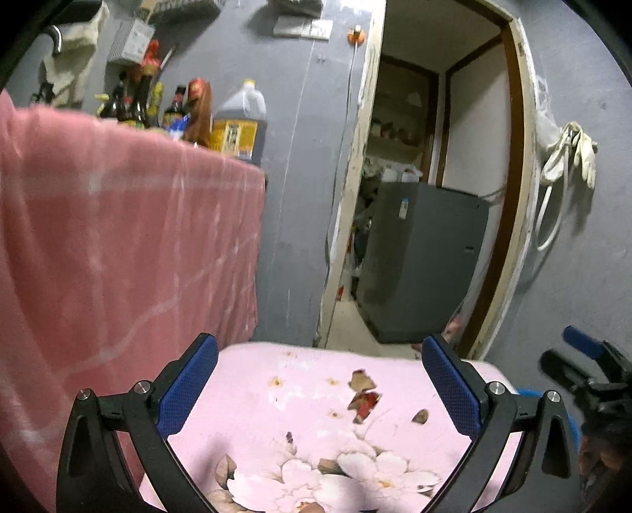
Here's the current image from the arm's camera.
Between the spot at (422, 160) and the grey cabinet near (423, 261), the one that lies farther from the camera is the spot at (422, 160).
Between the large jug near (241, 122) and the pink floral cloth near (277, 414), the one that lies farther from the camera is the large jug.
Between the spot at (238, 275) and the red drape near (119, 237), the one that lies farther from the camera is the spot at (238, 275).
